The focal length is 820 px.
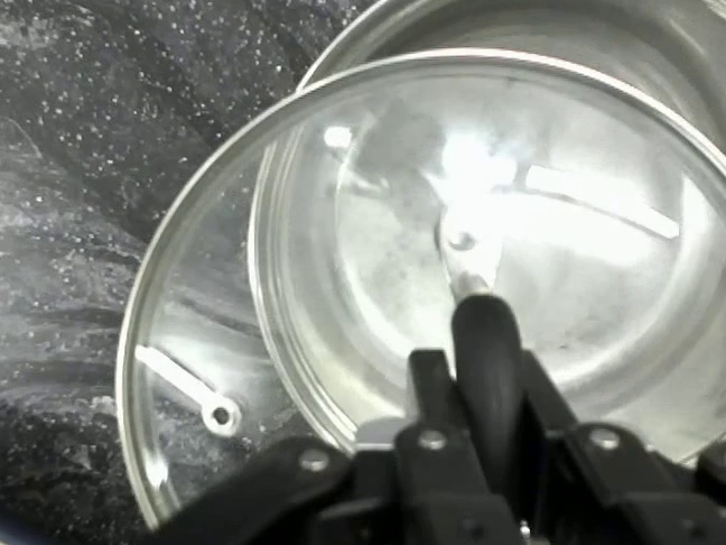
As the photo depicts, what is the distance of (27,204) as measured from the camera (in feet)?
1.144

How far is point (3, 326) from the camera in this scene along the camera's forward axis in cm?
35.9

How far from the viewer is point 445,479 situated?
4.52 inches

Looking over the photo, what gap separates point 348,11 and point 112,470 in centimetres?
22.6

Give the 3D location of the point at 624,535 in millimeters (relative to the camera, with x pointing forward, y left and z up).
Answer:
(102, -32, -32)

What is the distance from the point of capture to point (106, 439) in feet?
1.203

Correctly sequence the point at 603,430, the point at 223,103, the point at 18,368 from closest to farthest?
1. the point at 603,430
2. the point at 223,103
3. the point at 18,368

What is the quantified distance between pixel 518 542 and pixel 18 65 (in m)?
0.314

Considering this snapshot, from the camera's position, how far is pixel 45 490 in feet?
1.224

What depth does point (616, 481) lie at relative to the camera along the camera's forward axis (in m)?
0.115

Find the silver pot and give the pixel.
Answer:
(673,5)

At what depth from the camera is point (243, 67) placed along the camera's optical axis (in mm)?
335

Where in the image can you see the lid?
(224,282)

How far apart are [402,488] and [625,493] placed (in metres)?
0.029

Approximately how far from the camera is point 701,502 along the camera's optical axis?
10.4cm

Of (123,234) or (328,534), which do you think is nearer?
(328,534)

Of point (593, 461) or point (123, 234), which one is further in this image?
point (123, 234)

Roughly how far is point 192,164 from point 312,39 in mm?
70

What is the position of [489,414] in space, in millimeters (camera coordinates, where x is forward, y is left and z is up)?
(144, -22, -25)
